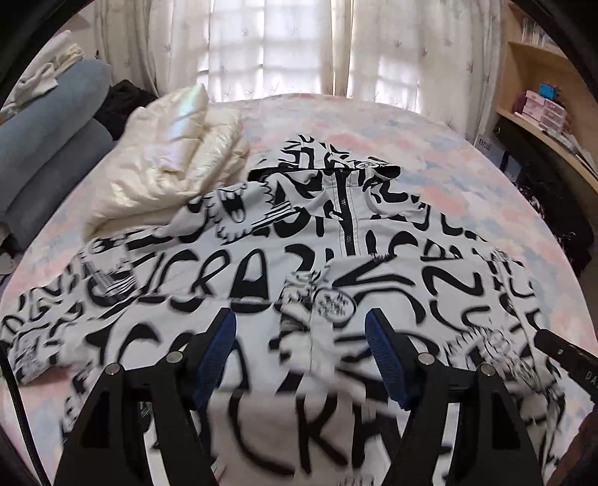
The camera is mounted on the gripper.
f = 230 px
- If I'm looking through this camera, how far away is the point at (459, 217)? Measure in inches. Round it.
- 15 in
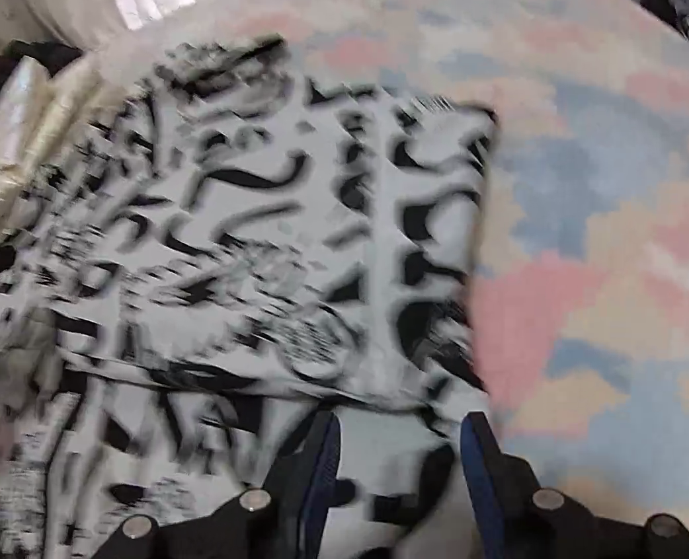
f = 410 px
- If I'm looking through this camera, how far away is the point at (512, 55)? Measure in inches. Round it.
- 14 in
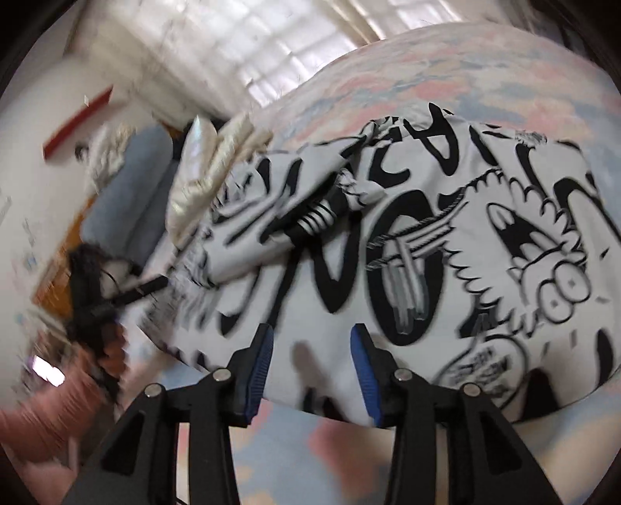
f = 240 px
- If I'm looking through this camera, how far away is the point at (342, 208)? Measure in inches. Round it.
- 7 in
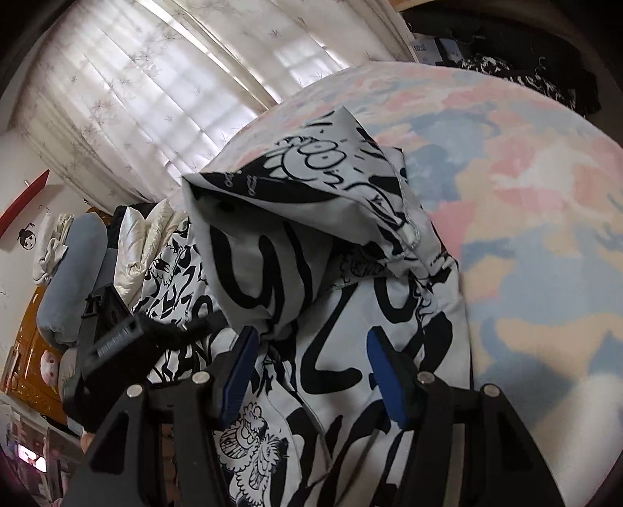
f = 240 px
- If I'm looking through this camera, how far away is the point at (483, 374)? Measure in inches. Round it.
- 4 in
